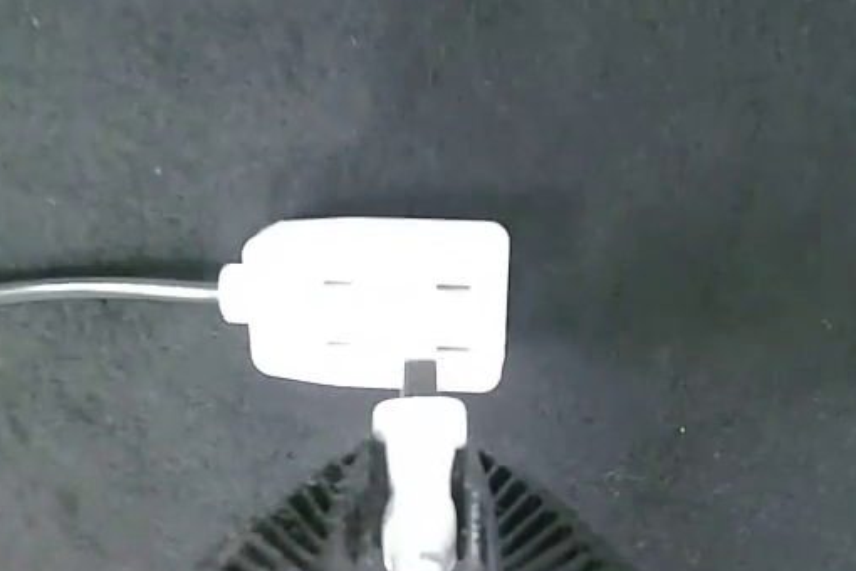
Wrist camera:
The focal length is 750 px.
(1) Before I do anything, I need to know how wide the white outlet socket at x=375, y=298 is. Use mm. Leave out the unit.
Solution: 33
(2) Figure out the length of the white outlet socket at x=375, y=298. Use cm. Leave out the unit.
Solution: 5.7
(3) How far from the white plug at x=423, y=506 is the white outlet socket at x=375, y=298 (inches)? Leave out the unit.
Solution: 1.7
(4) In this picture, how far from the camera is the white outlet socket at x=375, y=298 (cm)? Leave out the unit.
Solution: 14.5
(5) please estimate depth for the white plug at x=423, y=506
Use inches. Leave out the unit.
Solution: 4.8
